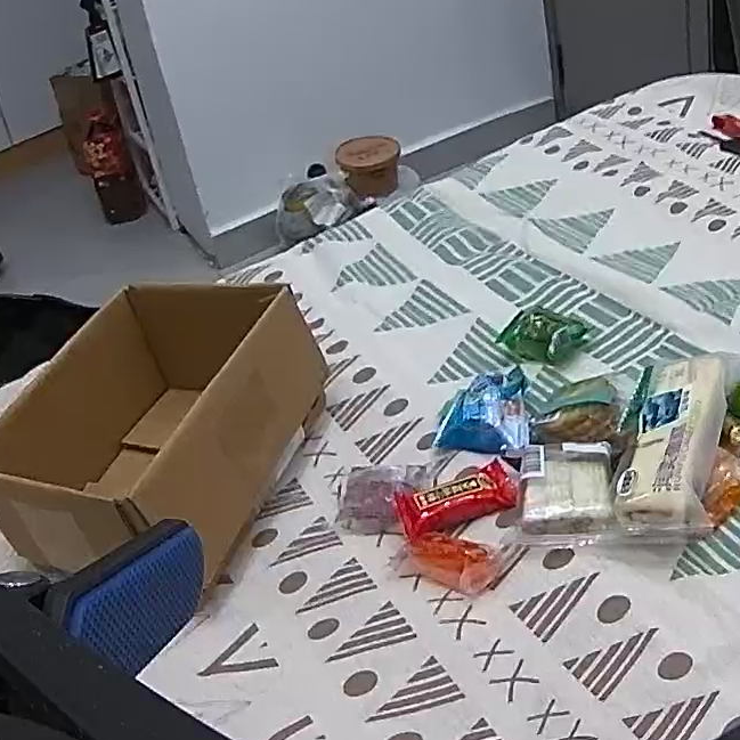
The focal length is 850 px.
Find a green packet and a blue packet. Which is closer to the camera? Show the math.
Green packet: at (541, 334), depth: about 59.6 cm
Blue packet: at (484, 422), depth: about 52.2 cm
Compare the depths: 52.2 < 59.6
Answer: blue packet
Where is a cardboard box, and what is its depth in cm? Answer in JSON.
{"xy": [148, 416], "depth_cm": 62.2}
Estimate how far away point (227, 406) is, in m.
0.48
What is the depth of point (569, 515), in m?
0.44
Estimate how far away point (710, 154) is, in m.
0.83
